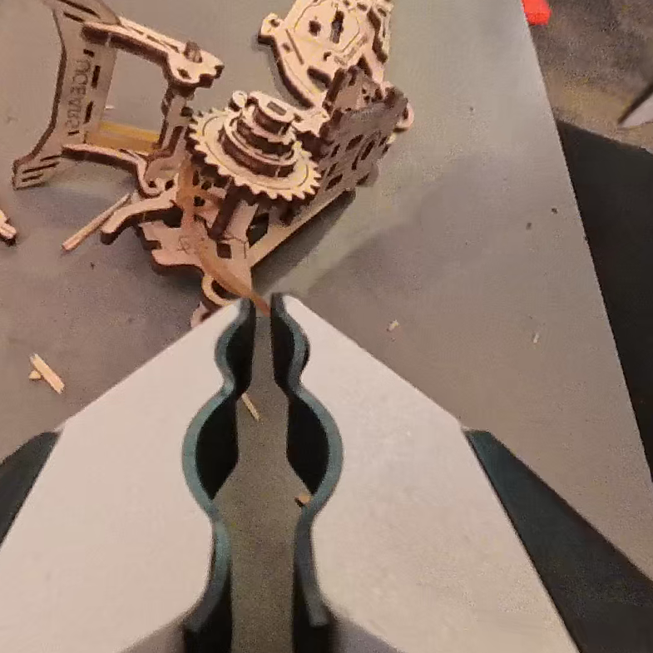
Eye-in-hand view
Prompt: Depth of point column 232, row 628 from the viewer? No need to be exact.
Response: 15 cm

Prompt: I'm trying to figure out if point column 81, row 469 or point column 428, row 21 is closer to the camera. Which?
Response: point column 81, row 469

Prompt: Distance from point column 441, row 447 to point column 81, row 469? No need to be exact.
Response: 5 cm

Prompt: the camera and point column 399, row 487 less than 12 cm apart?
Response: yes

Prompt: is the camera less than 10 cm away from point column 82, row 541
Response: yes

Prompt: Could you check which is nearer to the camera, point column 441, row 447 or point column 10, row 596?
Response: point column 10, row 596

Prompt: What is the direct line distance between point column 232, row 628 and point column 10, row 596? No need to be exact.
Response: 9 cm

